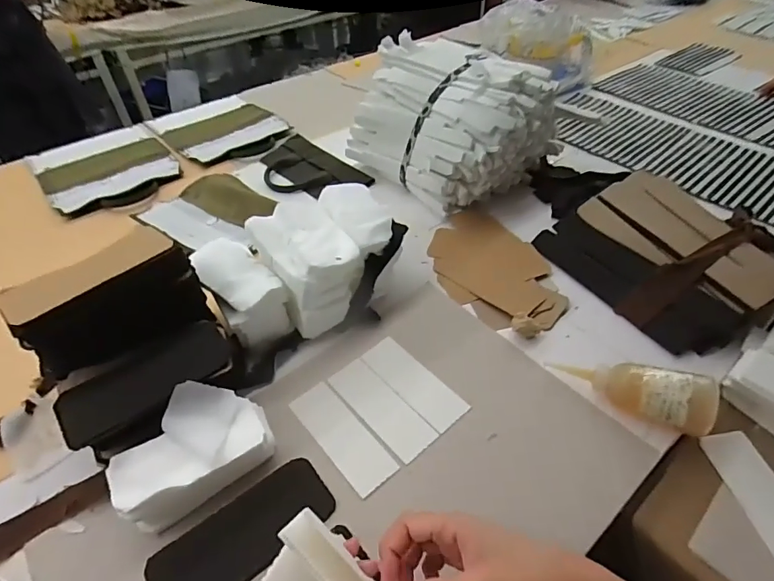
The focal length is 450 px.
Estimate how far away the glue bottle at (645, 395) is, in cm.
52.2
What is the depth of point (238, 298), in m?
0.573
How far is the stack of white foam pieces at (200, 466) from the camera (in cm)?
47.8
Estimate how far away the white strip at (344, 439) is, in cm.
52.4
